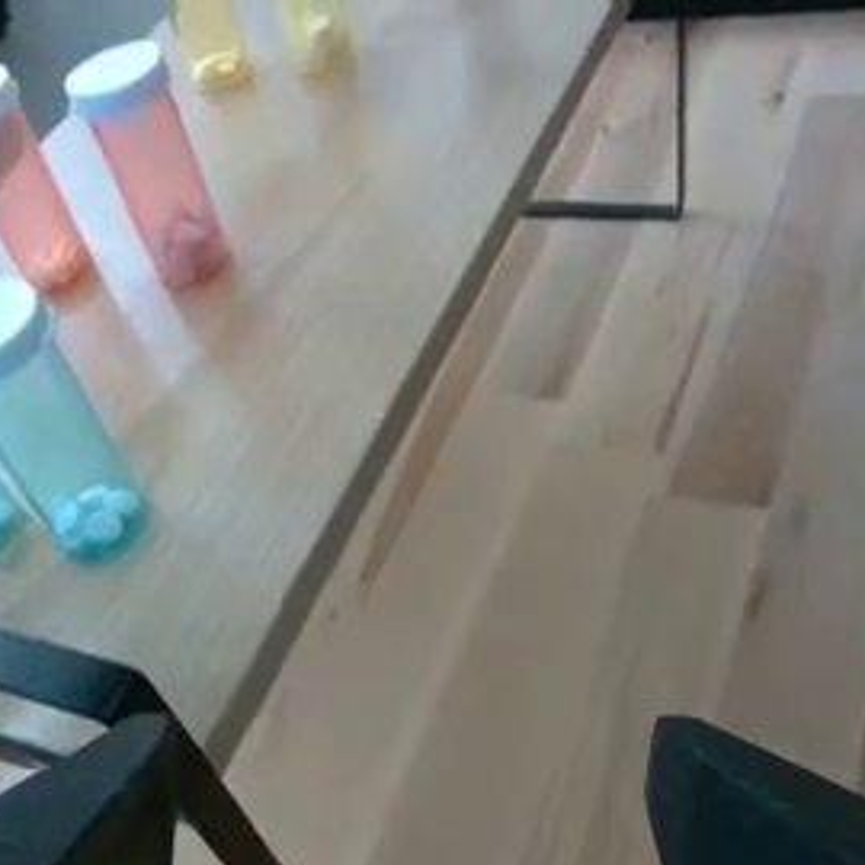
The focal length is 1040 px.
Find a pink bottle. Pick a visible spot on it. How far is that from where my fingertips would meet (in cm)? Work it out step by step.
Where the fingertips would meet: pixel (436, 766), depth ≈ 11.0 cm
Pink bottle: pixel (116, 84), depth ≈ 25.4 cm
Ahead = object depth − fingertip depth = 25.4 − 11.0 = 14.4 cm
Right of the fingertips ≈ -6.5 cm
Down from the fingertips ≈ -14.2 cm
Distance = √(ahead² + right² + down²) = √(14.4² + (-6.5)² + (-14.2)²) = 21.2 cm
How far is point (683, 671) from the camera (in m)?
0.346
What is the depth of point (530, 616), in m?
0.376
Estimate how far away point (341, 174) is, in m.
0.317
